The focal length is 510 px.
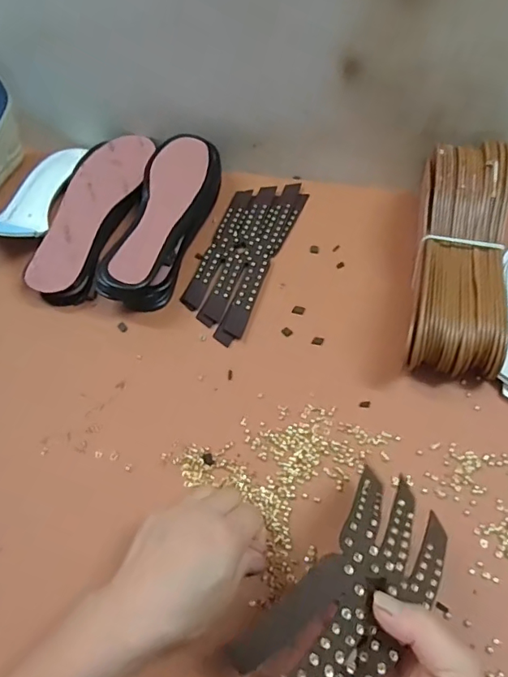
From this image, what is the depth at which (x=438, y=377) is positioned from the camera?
44.4cm

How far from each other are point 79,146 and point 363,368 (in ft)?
1.45

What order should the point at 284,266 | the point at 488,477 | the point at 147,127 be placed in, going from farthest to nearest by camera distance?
1. the point at 147,127
2. the point at 284,266
3. the point at 488,477

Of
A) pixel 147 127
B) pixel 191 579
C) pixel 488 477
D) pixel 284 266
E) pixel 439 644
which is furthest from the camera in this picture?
pixel 147 127

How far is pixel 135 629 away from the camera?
0.29 meters

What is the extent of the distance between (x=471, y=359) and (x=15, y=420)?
0.39m

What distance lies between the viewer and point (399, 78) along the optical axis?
0.51 meters

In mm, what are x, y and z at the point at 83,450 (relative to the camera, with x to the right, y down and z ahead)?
(-142, 93, 423)

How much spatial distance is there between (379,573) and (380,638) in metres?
0.03

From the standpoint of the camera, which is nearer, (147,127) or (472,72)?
(472,72)

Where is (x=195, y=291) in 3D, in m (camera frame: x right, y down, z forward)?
(-0.059, -0.048, 0.512)

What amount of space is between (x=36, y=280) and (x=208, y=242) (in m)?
0.18

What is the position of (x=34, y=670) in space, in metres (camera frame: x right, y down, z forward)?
(-0.125, 0.189, 0.288)

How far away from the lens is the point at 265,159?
1.987ft

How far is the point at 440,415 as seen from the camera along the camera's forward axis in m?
0.43

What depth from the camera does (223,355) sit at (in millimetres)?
472

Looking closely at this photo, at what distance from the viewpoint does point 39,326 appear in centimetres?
49.2

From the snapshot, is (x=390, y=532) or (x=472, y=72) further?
(x=472, y=72)

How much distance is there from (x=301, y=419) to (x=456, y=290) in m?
0.17

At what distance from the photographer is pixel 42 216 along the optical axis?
58.1 cm

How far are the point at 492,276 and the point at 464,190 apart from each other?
91 mm

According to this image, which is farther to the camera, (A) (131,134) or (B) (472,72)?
(A) (131,134)

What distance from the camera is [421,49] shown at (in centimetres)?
47.7
